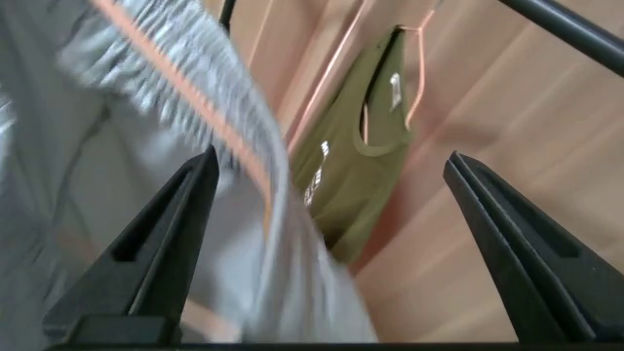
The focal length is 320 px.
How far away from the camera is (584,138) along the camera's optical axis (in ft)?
1.397

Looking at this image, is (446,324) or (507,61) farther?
(446,324)

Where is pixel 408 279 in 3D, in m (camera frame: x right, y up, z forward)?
(0.226, -0.233, 0.721)

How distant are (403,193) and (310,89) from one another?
1.069 ft

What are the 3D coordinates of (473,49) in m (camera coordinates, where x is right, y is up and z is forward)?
(0.240, 0.186, 0.460)

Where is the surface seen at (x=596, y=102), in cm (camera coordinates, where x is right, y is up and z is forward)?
(36.9, 9.5, 40.3)

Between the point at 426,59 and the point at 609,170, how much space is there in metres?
0.292

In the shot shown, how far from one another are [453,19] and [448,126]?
161 millimetres

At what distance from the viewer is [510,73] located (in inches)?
17.55

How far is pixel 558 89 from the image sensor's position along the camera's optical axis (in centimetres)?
42.1

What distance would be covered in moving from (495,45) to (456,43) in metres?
0.052

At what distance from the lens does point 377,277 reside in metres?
0.775

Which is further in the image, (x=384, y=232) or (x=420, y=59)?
(x=384, y=232)

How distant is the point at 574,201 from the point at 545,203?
3.6 cm

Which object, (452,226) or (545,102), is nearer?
(545,102)

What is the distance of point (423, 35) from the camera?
0.494m

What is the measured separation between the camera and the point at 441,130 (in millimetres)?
538

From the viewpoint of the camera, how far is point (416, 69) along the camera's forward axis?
20.68 inches

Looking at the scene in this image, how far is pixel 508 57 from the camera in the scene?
0.438 metres

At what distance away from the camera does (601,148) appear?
0.419 meters

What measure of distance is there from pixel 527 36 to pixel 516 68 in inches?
1.64
